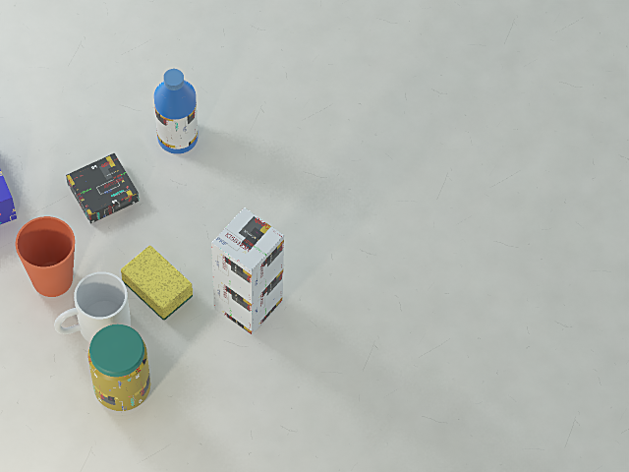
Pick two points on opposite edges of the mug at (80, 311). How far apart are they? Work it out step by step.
True size ≈ 11.4 cm
Edge pixels: (55, 321), (126, 294)
Size in pixels = √((126 − 55)² + (321 − 294)²) = 76 px
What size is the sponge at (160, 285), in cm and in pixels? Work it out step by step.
True size ≈ 9.9 cm
Edge pixels: (132, 259), (181, 305)
Size in pixels = √((181 − 132)² + (305 − 259)²) = 67 px
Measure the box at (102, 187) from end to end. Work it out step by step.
True size ≈ 8.5 cm
Edge pixels: (77, 199), (127, 176)
Size in pixels = √((127 − 77)² + (199 − 176)²) = 55 px
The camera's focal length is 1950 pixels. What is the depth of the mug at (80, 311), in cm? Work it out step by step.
Depth = focal length × true size / size in pixels = 1950 × 11.4 / 76 = 292.5 cm
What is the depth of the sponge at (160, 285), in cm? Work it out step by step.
Depth = focal length × true size / size in pixels = 1950 × 9.9 / 67 = 288.1 cm
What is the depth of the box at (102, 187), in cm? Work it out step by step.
Depth = focal length × true size / size in pixels = 1950 × 8.5 / 55 = 301.4 cm
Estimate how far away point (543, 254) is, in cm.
293.6
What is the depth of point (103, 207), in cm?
292.3
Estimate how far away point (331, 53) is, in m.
3.100
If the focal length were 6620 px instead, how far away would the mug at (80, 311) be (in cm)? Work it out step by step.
Depth = focal length × true size / size in pixels = 6620 × 11.4 / 76 = 993.0 cm
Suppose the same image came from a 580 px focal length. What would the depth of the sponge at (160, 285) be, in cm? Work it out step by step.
Depth = focal length × true size / size in pixels = 580 × 9.9 / 67 = 85.7 cm
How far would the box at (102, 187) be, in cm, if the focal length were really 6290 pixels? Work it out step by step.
Depth = focal length × true size / size in pixels = 6290 × 8.5 / 55 = 972.1 cm
